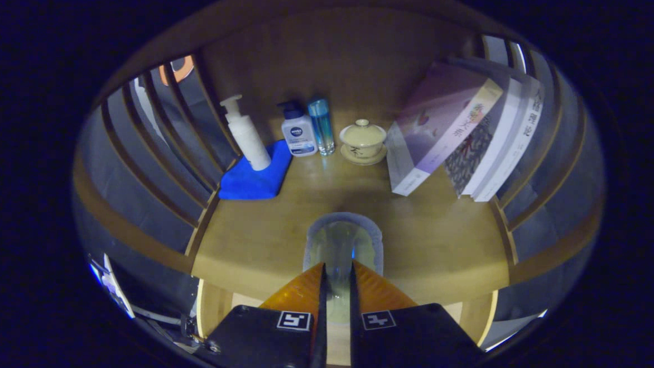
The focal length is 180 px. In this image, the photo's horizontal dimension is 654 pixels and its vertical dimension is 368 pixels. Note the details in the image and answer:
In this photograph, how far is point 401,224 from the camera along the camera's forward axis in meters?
0.224

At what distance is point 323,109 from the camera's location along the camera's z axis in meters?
0.271

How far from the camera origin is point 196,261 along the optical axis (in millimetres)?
222

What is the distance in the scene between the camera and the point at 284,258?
219 millimetres

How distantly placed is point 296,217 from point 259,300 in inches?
6.04

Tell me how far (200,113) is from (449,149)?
438mm

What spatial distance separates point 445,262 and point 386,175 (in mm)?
185

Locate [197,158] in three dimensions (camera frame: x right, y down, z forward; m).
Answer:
(-0.252, -0.059, 0.277)

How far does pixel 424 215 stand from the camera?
22.5 centimetres

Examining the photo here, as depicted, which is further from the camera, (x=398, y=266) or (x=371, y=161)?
(x=371, y=161)

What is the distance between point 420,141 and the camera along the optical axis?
8.02 inches

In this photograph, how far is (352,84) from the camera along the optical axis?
25.7cm

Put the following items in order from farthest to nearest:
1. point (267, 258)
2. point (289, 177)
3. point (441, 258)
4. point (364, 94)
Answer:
point (289, 177) > point (364, 94) > point (267, 258) > point (441, 258)

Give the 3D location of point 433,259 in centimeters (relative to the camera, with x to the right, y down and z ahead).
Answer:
(13.5, 10.9, 17.9)

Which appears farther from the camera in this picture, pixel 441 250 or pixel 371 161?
pixel 371 161

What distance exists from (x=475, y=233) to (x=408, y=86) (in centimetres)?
29.1

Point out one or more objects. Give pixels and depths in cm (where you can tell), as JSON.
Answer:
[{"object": "clear plastic cup", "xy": [341, 251]}, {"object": "lidded cup", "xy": [362, 141], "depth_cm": 27.3}, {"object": "white pump bottle", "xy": [247, 134], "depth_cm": 29.3}, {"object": "blue cloth", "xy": [254, 176], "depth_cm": 31.7}, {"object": "wooden counter", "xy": [433, 240], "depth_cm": 19.7}]

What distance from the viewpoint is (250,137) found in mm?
299
